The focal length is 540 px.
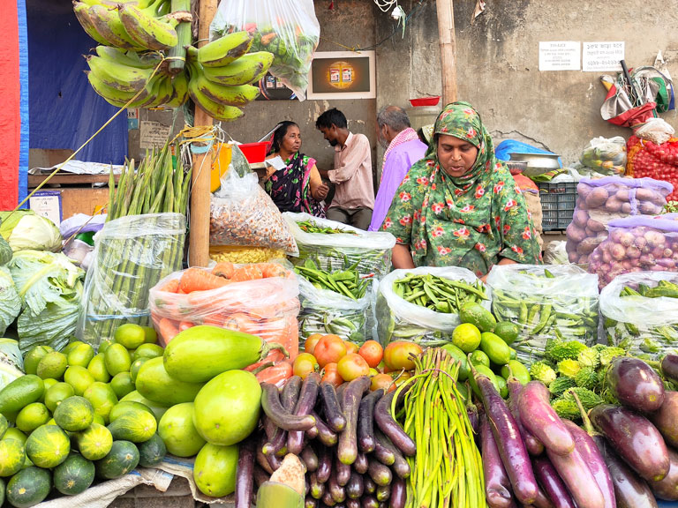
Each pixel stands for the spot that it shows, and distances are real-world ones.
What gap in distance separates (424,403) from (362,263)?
1367 millimetres

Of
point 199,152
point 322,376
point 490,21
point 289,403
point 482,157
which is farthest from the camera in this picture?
point 490,21

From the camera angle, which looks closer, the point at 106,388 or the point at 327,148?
the point at 106,388

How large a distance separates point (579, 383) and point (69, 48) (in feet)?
21.9

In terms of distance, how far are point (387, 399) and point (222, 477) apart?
1.86 feet

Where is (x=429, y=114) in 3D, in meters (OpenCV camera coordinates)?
(1.13, -1.74, 6.62)

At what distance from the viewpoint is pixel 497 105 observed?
274 inches

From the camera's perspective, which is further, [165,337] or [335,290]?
[335,290]

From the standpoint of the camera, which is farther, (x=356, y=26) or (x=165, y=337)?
(x=356, y=26)

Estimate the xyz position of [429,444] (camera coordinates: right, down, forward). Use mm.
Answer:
(270, 567, 1580)

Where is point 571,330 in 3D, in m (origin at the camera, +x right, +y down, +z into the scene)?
(1.03, 0.34, 2.33)

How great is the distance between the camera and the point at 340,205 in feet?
21.2

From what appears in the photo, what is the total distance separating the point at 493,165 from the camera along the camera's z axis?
10.7 ft

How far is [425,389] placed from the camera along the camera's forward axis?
1.77 metres

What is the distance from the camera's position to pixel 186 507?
71.3 inches

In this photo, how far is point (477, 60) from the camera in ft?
22.6

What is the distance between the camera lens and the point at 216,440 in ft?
5.32

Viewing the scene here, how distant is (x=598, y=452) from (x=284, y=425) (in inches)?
35.6

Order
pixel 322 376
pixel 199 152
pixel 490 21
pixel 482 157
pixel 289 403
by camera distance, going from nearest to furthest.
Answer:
pixel 289 403 → pixel 322 376 → pixel 199 152 → pixel 482 157 → pixel 490 21

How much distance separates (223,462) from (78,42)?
20.9 ft

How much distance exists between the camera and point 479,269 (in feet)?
10.8

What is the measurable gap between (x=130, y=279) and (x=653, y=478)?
85.1 inches

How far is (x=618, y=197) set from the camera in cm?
356
